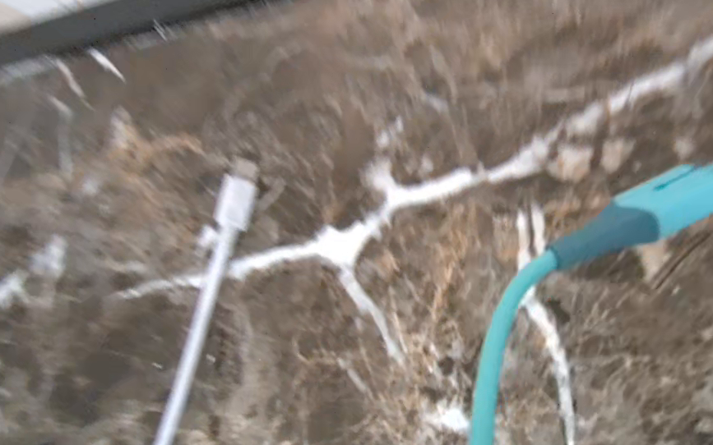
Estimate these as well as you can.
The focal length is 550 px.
point (404,430) ↔ point (1,428) distance (inches):
7
range to point (595,396) (inches):
6
foreground pick, point (340,2) vs point (1,428):
point (340,2)
point (656,91) vs point (493,20) closest:
point (656,91)
farther object (point (85,321) | point (404,430)):
point (85,321)
